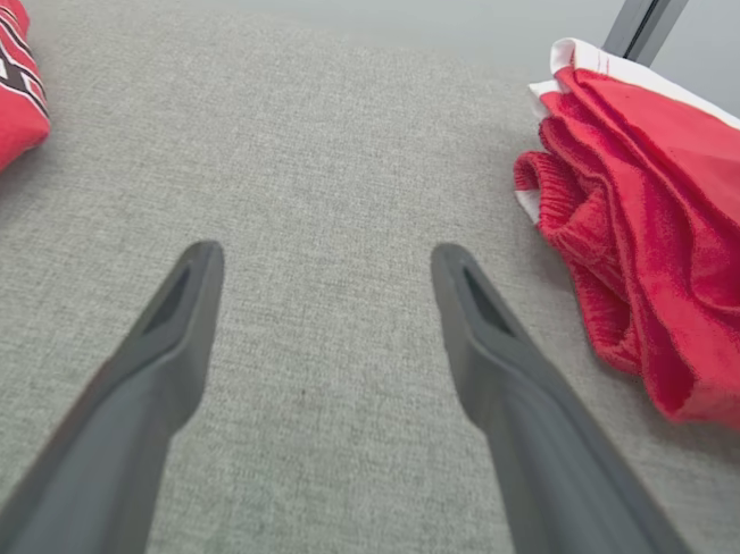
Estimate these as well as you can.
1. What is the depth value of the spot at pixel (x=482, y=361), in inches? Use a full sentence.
Seen from the camera, the spot at pixel (x=482, y=361) lies at a depth of 3.2 in.
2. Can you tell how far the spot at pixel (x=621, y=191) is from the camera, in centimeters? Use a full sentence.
The z-distance from the camera to the spot at pixel (x=621, y=191) is 17.9 cm.
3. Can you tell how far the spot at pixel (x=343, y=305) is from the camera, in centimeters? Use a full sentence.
Seen from the camera, the spot at pixel (x=343, y=305) lies at a depth of 18.7 cm.
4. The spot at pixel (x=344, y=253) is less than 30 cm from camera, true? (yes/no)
Yes.
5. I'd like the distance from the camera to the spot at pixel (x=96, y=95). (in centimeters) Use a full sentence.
The depth of the spot at pixel (x=96, y=95) is 24.5 cm.
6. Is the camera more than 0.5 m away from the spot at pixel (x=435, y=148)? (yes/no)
No.
